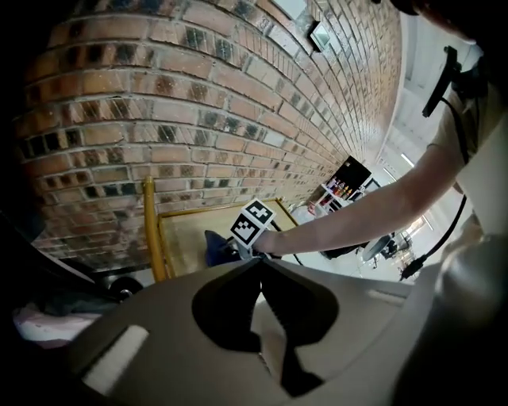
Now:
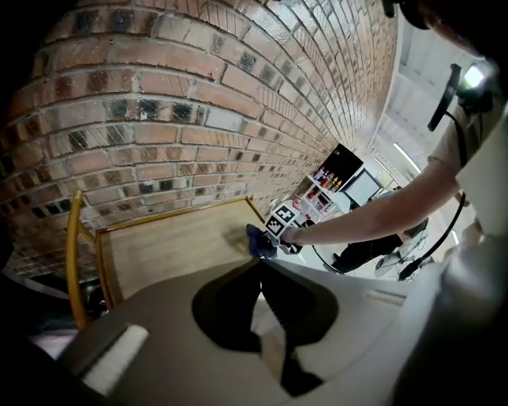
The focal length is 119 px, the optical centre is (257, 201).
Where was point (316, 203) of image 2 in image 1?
[328, 209]
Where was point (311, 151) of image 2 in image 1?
[326, 163]
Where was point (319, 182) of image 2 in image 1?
[331, 190]
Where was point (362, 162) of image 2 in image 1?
[370, 173]
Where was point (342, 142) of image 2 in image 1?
[352, 154]
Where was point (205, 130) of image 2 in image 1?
[261, 145]
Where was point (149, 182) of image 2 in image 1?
[213, 179]
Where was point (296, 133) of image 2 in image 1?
[317, 149]
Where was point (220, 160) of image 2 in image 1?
[264, 167]
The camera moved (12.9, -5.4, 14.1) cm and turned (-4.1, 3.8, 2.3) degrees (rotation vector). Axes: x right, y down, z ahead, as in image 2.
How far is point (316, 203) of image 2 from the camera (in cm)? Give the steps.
Match in image 1: (328, 209)
Lens distortion: too large to triangulate
Depth by eye ≈ 133.5 cm
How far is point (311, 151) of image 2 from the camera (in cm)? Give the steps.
Match in image 1: (326, 163)
Lens distortion: too large to triangulate
Depth by eye ≈ 86.6 cm
